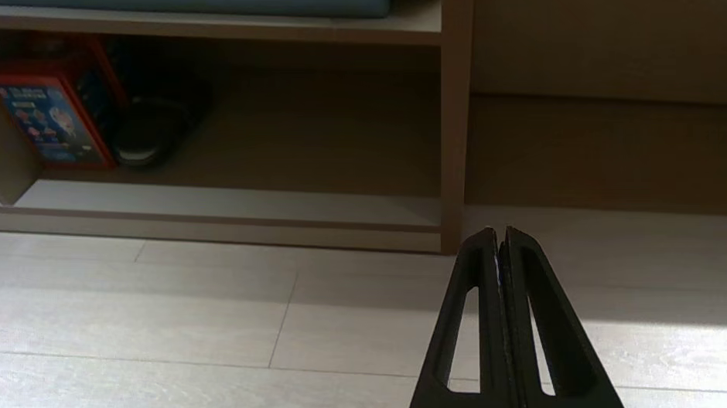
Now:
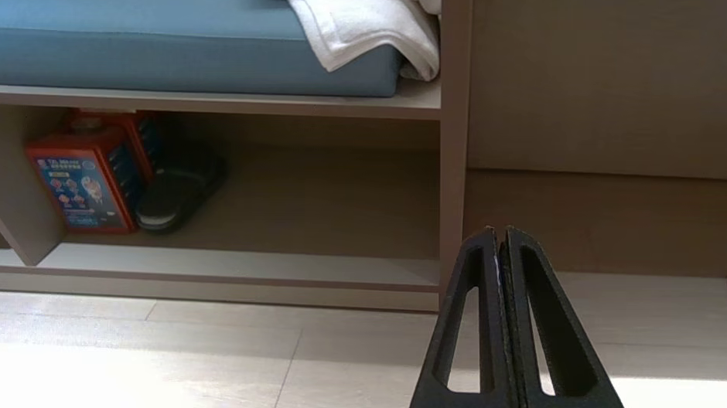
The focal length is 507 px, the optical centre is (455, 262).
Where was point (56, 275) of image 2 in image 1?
[35, 215]
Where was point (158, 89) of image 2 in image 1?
[118, 7]
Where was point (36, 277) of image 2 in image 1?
[15, 217]
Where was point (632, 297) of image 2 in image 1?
[644, 237]
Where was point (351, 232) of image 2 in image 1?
[347, 167]
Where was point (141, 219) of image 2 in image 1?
[120, 153]
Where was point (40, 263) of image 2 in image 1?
[17, 202]
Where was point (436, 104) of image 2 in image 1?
[436, 26]
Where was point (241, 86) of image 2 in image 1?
[213, 4]
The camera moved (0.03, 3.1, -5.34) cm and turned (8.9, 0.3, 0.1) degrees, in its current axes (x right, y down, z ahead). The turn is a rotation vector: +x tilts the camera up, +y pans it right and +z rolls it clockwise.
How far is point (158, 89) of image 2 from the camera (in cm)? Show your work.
In image 1: (118, 7)
Lens distortion: small
Corrected for the turn = (118, 7) rotated by (-8.9, -0.3, -0.1) degrees = (135, 99)
Parallax in x = 135 − 158 = -23 px
Pixels from centre = 135 − 455 = -320 px
Depth = (focal length × move right − pixels from centre × move ahead) ÷ parallax = (507 × 0.03 − (-320) × (-5.34)) ÷ (-23) = (15.21 − 1708.8) ÷ (-23) = -1693.59 ÷ (-23) = 73.6 cm
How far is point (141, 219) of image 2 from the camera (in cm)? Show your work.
In image 1: (120, 153)
Lens distortion: small
Corrected for the turn = (120, 153) rotated by (-8.9, -0.3, -0.1) degrees = (123, 234)
Parallax in x = 123 − 141 = -18 px
Pixels from centre = 123 − 455 = -332 px
Depth = (focal length × move right − pixels from centre × move ahead) ÷ parallax = (507 × 0.03 − (-332) × (-5.34)) ÷ (-18) = (15.21 − 1772.88) ÷ (-18) = -1757.67 ÷ (-18) = 97.6 cm
